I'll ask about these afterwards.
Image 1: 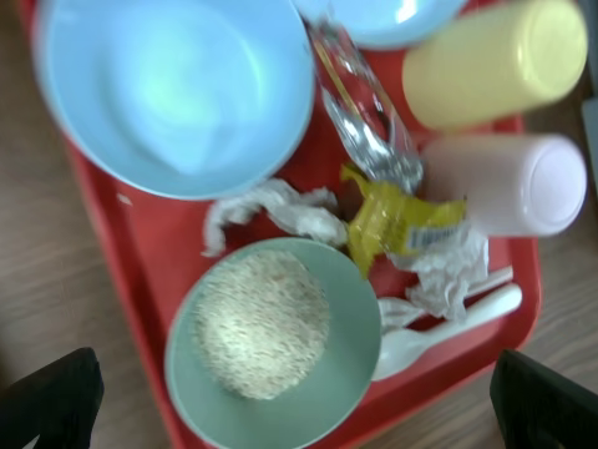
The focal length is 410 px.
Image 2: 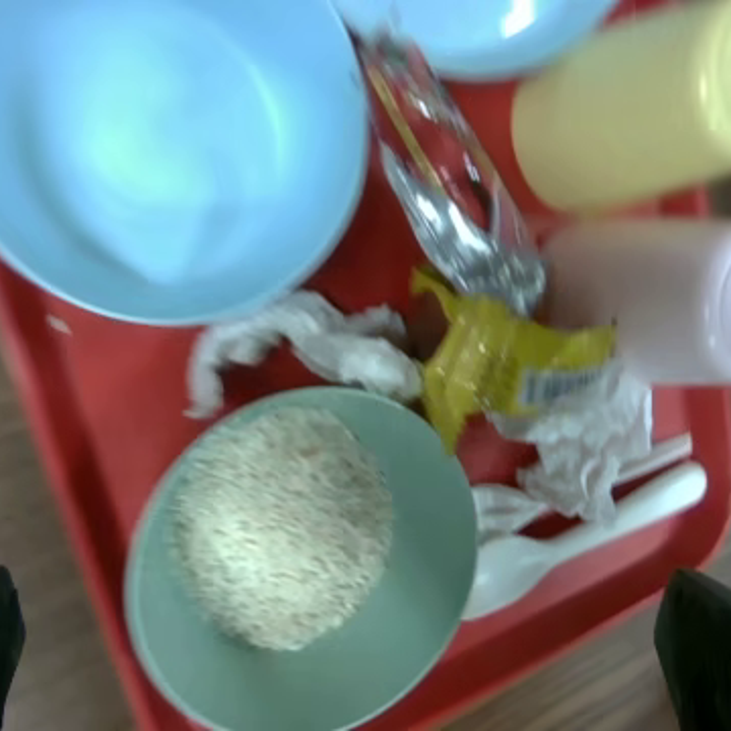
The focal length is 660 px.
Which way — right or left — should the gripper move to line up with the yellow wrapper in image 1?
right

